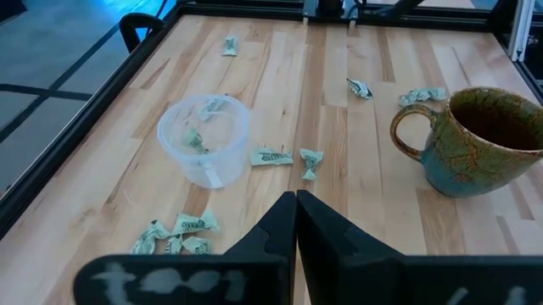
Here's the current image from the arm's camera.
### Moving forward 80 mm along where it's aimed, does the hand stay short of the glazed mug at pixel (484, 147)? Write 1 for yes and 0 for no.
1

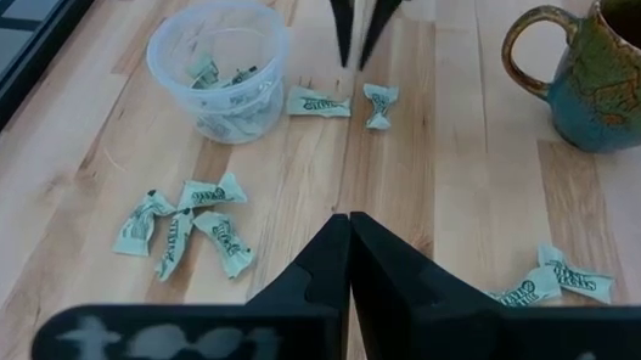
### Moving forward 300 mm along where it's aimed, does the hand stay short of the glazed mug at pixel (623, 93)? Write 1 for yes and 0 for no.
0

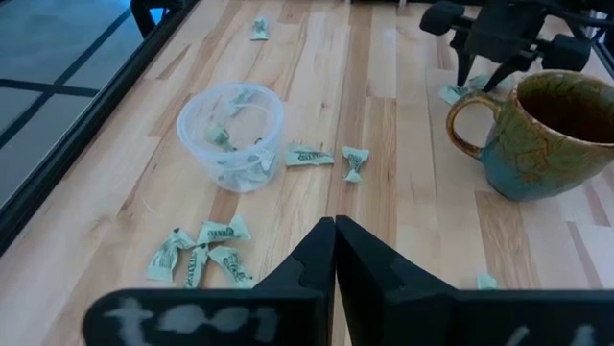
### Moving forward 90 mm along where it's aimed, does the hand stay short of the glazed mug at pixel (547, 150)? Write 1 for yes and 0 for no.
1

